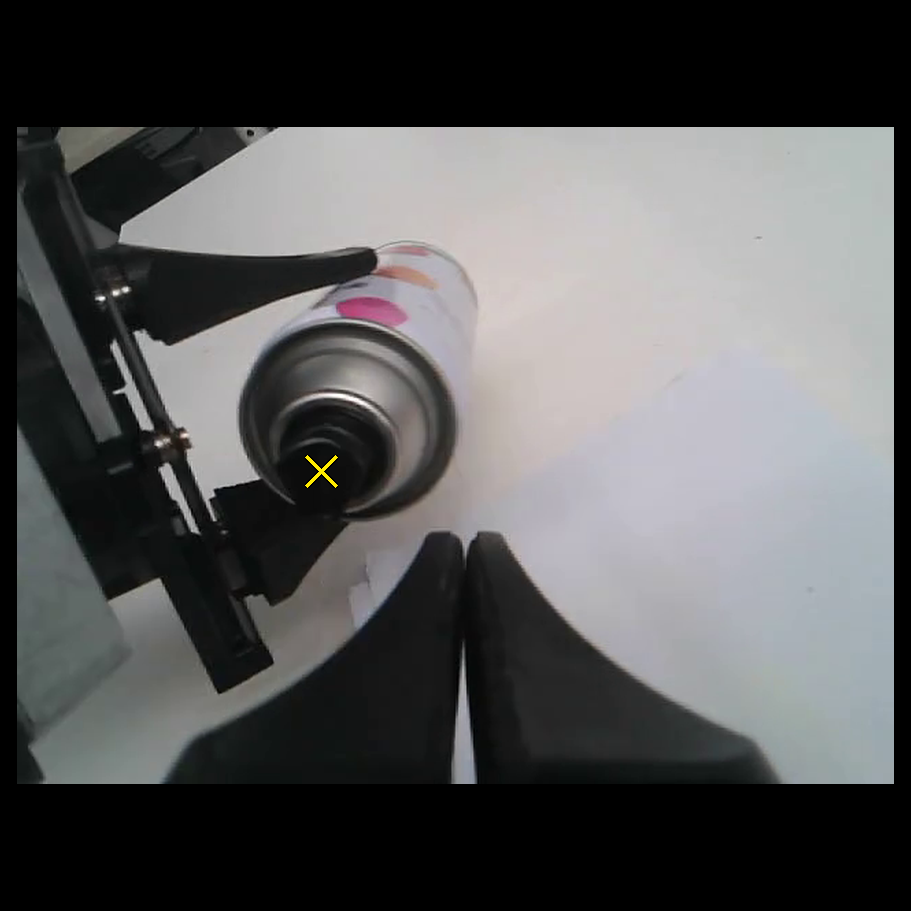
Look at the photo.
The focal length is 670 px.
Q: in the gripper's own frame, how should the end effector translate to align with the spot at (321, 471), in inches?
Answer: Move 1.3 in left and 0.3 in up to align with the spot at (321, 471).
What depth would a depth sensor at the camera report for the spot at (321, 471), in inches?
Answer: It's roughly 6.3 in from the lens.
